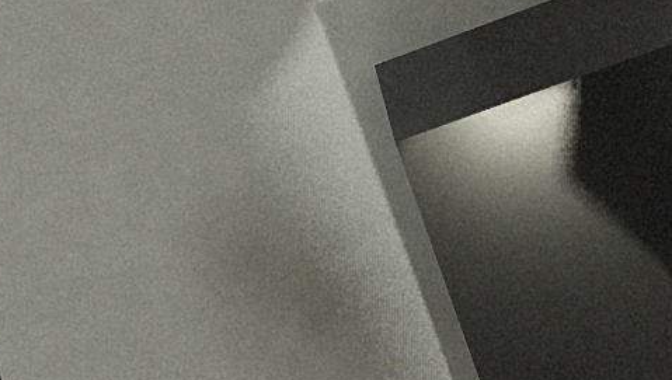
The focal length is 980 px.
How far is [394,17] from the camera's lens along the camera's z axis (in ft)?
0.537

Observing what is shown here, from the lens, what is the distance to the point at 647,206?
0.129m

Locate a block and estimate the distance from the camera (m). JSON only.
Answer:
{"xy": [647, 255], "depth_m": 0.131}

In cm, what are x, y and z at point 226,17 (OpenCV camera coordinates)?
(-1.8, -2.8, 16.3)

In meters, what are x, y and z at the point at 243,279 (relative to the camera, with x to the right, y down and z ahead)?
(-0.017, 0.017, 0.179)

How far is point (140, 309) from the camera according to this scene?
0.181 metres

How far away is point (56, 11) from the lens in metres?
0.162

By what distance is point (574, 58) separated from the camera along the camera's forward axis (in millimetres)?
130

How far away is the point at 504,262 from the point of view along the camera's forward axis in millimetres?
131

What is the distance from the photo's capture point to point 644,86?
0.405ft

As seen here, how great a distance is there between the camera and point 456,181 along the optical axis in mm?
127
